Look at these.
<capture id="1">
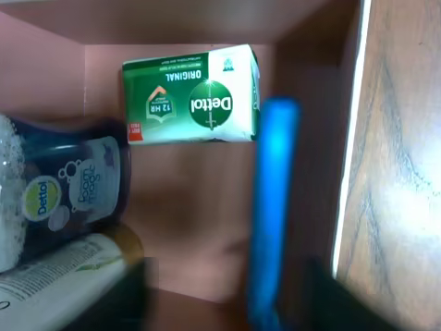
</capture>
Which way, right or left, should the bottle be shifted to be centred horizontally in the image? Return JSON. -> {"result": "right"}
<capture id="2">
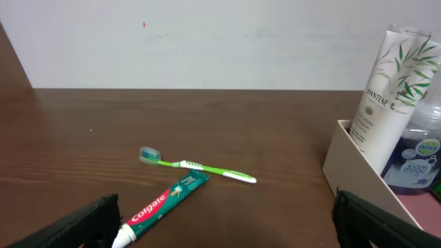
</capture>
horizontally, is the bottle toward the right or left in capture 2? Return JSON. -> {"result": "right"}
